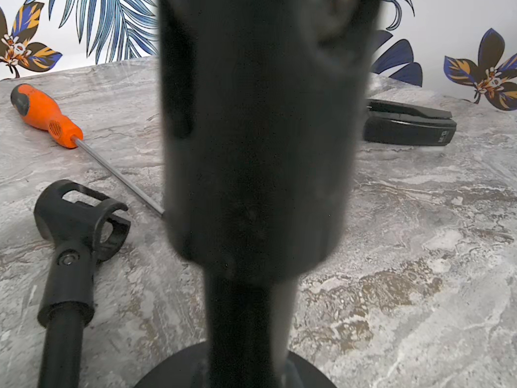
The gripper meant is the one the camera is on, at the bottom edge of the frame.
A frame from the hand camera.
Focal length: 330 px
Operator: distance left right from fingers to the screwdriver (millimetres)? Answer in JSON. Positive means right.
Robot: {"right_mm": -196}
Operator: Horizontal alignment with the shaft at [140, 193] requires moving which way, left or right? Answer in JSON.
Robot: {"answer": "left"}
Operator: What vertical offset, in the gripper frame, lies between the screwdriver and the gripper's approach axis (millimetres)? Answer in JSON. Use signs: + is down.
Robot: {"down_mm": -14}
Operator: How far must the jaws travel forward to reach the level of the screwdriver (millimetres)? Answer in JSON.
Robot: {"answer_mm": 251}
Operator: What advance is still needed to bring the fingertips level with the shaft at [140, 193] (millimetres)? Answer in JSON.
Robot: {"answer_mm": 169}
